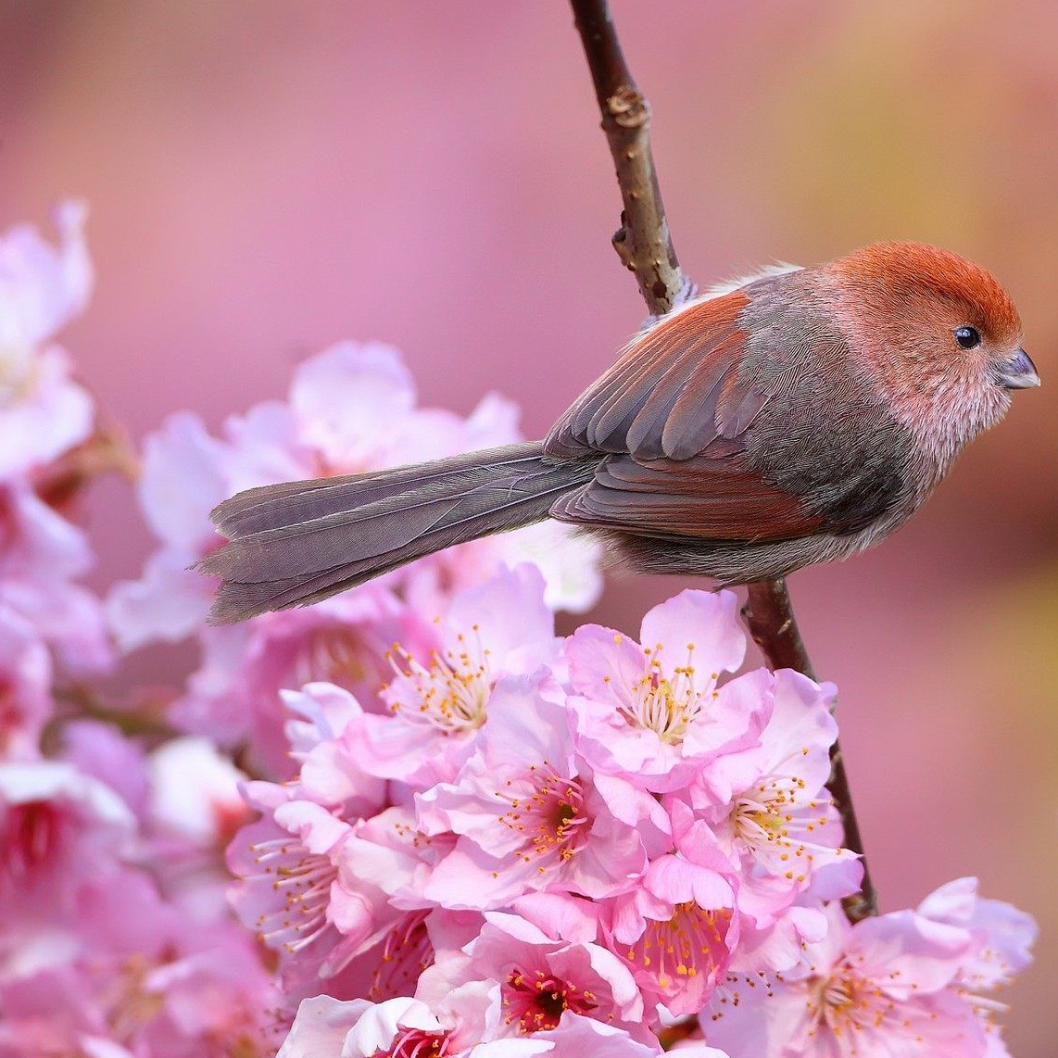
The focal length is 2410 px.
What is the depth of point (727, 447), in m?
0.33
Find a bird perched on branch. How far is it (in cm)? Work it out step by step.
Pixel: (690, 443)
Endpoints: (206, 571), (1017, 344)
Span in pixels = √((1017 − 206)² + (571 − 344)²) = 842 px
Actual span ≈ 11.5 cm
Distance from the camera = focal length × actual span ÷ span in pixels = 2410 × 11.5 ÷ 842 = 32.9 cm
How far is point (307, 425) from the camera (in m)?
0.34
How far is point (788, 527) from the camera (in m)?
0.33
